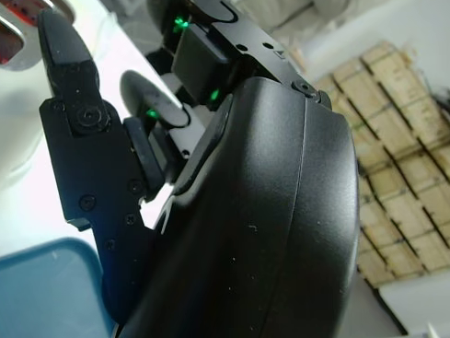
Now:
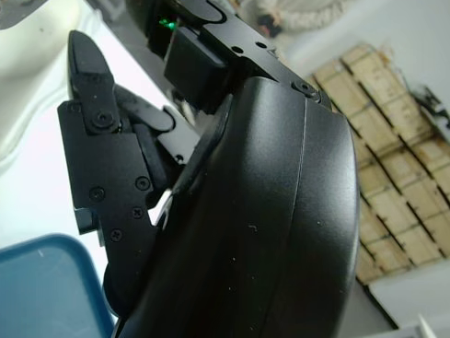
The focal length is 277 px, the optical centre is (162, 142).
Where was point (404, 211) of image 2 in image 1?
[419, 216]
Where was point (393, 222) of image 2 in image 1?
[407, 226]
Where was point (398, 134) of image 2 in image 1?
[416, 136]
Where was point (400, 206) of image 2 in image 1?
[416, 211]
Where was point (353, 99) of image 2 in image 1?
[372, 99]
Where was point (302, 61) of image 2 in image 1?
[320, 59]
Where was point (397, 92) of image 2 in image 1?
[417, 94]
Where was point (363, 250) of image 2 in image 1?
[375, 254]
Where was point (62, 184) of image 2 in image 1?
hidden
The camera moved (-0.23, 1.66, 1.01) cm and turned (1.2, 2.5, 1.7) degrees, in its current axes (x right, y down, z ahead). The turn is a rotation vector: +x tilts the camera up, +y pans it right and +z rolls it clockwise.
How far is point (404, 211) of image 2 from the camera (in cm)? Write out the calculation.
Same point in image 1: (419, 216)
Lens distortion: small
Without the rotation = (419, 216) rotated by (-1.2, -2.5, -1.7) degrees = (401, 212)
Shift in x = 401 − 404 = -3 px, too small to triangulate
Depth by eye ≈ 259.7 cm
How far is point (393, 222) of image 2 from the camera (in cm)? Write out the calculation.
Same point in image 1: (407, 226)
Lens distortion: small
Without the rotation = (407, 226) rotated by (-1.2, -2.5, -1.7) degrees = (390, 222)
Shift in x = 390 − 393 = -3 px, too small to triangulate
Depth by eye ≈ 264.6 cm
